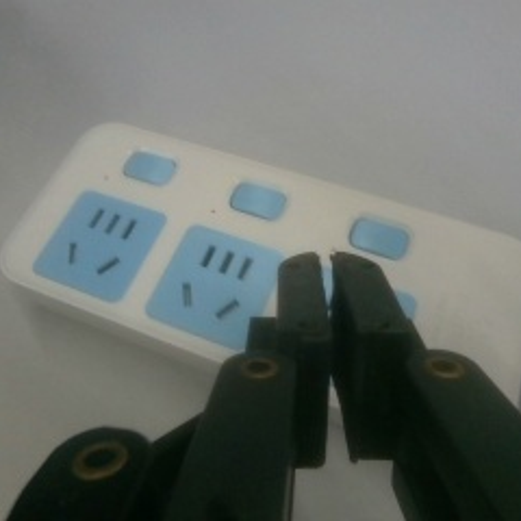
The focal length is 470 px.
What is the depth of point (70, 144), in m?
0.21
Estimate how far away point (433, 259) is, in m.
0.15
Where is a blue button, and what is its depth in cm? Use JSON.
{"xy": [259, 200], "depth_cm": 15.9}
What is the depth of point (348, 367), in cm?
8.1
